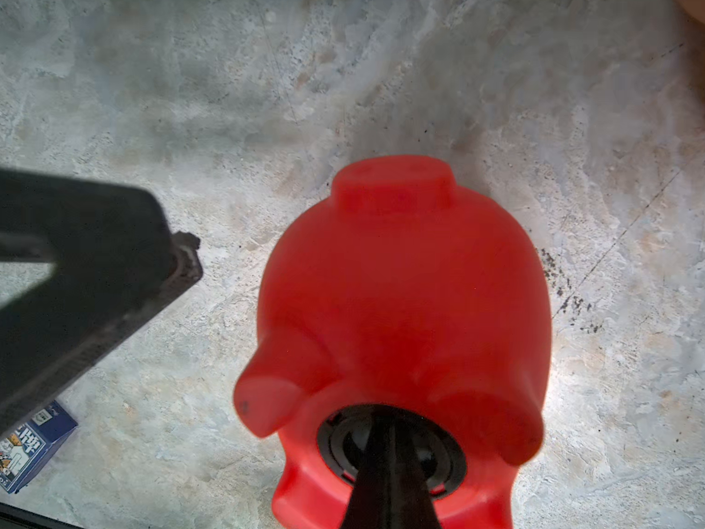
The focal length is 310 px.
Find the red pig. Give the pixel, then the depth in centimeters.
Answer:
[402,299], 7.6 centimeters

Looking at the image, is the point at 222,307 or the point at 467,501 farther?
the point at 222,307

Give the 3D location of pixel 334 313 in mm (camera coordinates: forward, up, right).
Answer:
(80, -11, -4)

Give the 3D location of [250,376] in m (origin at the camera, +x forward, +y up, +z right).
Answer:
(0.077, -0.025, -0.024)

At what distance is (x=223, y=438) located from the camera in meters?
0.235

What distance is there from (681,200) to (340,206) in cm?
16.0

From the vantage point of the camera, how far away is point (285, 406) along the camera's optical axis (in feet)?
0.257

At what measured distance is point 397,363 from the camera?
0.074 meters

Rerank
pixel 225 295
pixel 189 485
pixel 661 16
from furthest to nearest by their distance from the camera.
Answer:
pixel 189 485 > pixel 225 295 > pixel 661 16

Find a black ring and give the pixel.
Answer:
(452,459)

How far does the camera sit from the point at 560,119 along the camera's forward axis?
0.135 meters

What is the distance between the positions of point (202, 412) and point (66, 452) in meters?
0.156

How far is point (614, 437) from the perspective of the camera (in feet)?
0.531

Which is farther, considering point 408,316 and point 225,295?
point 225,295

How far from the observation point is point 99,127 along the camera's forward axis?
8.00 inches

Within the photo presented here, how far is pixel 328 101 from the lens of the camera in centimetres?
16.2

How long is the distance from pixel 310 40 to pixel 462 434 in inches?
6.78

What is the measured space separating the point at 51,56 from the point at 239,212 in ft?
0.461

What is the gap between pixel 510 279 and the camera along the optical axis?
0.081m
